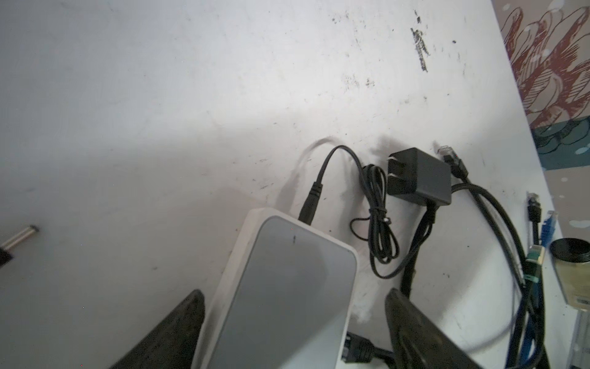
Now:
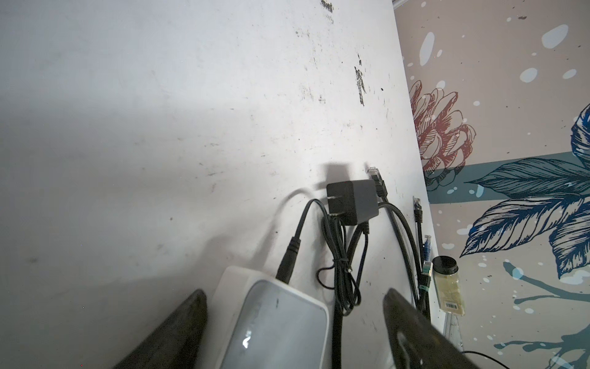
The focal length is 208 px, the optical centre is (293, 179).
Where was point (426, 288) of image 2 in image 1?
[534, 278]
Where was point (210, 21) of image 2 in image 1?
[247, 47]
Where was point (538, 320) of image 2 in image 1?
out of view
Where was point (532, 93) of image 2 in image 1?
out of view
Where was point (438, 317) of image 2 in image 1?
[563, 314]
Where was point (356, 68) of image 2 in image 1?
[413, 30]
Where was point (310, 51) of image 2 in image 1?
[351, 33]
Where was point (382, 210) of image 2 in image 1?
[461, 193]
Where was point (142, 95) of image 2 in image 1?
[202, 134]
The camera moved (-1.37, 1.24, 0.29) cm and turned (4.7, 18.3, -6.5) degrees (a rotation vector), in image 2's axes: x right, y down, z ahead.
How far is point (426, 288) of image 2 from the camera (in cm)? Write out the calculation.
In image 1: (534, 278)
Lens distortion: small, but non-square pixels can throw off triangulation
Depth by eye ≈ 32.7 cm
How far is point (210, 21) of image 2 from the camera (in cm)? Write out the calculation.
In image 1: (247, 47)
Lens distortion: small, but non-square pixels can throw off triangulation
Depth by eye ≈ 11.9 cm
